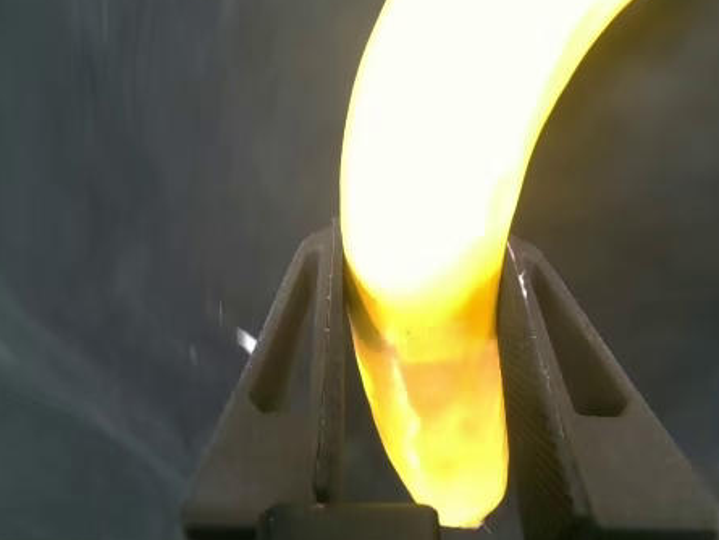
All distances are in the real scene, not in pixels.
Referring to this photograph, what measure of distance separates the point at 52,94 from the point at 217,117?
0.046 metres

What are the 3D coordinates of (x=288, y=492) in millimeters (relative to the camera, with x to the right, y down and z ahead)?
(-10, 30, 71)

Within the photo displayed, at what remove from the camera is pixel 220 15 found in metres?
0.143

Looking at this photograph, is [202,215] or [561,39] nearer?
[561,39]

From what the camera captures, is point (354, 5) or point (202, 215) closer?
point (354, 5)

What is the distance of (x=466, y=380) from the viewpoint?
4.78 inches

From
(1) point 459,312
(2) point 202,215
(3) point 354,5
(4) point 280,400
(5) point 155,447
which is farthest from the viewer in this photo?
(5) point 155,447

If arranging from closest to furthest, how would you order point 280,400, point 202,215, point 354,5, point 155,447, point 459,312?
point 280,400 < point 459,312 < point 354,5 < point 202,215 < point 155,447

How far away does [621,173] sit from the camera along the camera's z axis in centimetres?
15.7

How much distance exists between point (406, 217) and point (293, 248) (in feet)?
0.233

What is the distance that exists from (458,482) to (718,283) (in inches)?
4.39

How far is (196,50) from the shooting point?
14.6 cm

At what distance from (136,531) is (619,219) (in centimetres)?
21.7

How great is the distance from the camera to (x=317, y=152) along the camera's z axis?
0.512 ft

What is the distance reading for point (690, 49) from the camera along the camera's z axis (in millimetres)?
143

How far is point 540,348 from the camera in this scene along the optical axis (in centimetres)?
9.2

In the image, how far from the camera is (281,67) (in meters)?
0.147

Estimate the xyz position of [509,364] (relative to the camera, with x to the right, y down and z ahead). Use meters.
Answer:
(0.031, 0.019, 0.105)

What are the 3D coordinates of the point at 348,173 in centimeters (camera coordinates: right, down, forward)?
(-0.2, -1.9, 10.5)

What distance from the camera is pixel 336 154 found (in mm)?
156

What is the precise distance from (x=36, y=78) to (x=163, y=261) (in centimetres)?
6.2

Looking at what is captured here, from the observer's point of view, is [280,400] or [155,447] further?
[155,447]

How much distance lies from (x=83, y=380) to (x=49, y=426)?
25 millimetres
